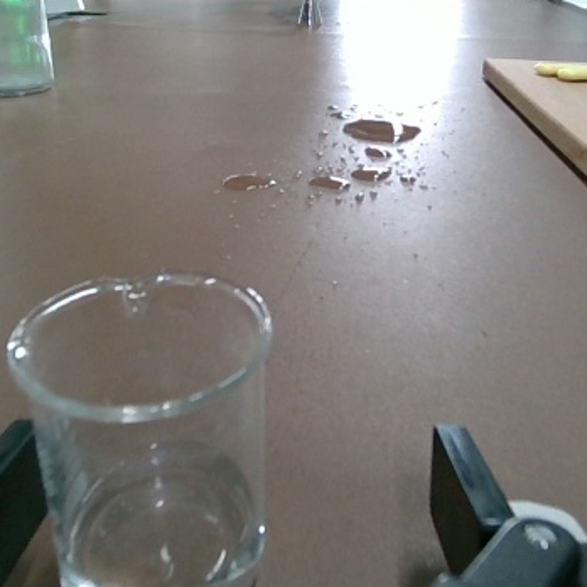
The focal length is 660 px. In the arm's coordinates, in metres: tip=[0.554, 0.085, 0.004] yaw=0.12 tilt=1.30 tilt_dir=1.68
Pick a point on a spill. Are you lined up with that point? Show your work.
Spill: pixel (383, 130)
Spot straight below the gripper: (246, 438)
Gap right in the image ≈ 0.085 m
Gap up in the image ≈ 0.329 m
Image right, in the arm's axes = (cos(yaw), sin(yaw)) = (cos(0.12), sin(0.12)) = (0.993, 0.120)
Image up, in the arm's axes = (-sin(yaw), cos(yaw)) = (-0.120, 0.993)
Move = gap right × image right + gap up × image up = 0.085 × (0.993, 0.120) + 0.329 × (-0.120, 0.993) = (0.045, 0.337) m
New position = tip + move = (0.554, 0.085) + (0.045, 0.337) = (0.599, 0.422) m
Length of the move = √(0.045² + 0.337²) = 0.340 m
Lined up (within 0.02 m)? 0.340 ≥ 0.02, so no
